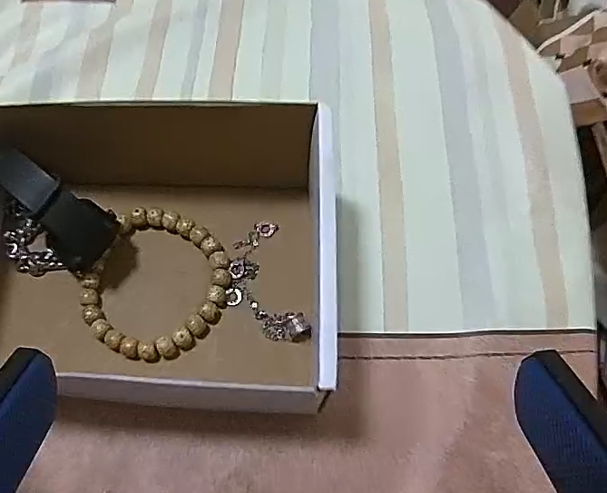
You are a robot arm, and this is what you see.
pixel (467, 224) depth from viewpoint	28.6 centimeters
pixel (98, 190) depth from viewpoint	28.7 centimeters
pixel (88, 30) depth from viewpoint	33.2 centimeters
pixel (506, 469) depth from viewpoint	23.7 centimeters
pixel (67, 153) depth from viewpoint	26.2 centimeters
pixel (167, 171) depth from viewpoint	27.6 centimeters
